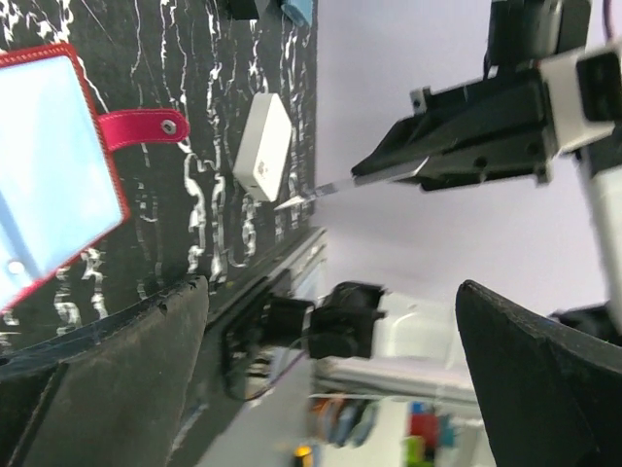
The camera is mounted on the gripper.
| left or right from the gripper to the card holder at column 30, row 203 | left |
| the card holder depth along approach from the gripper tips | 5.8 cm |
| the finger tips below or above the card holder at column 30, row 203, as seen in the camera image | below |
